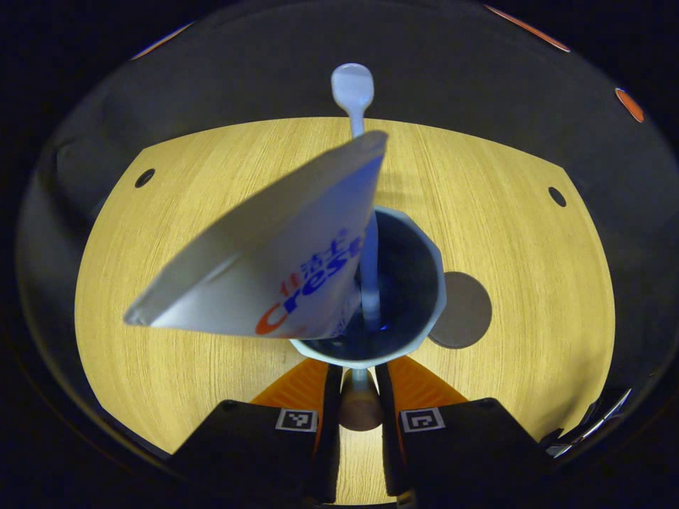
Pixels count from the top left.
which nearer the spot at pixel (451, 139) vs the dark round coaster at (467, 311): dark round coaster at (467, 311)
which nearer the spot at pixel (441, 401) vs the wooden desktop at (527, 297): spot at pixel (441, 401)
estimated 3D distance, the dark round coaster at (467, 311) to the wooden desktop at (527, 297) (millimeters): 151
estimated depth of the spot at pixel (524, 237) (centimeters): 36
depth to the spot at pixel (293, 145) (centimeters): 44
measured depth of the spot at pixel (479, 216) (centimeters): 38
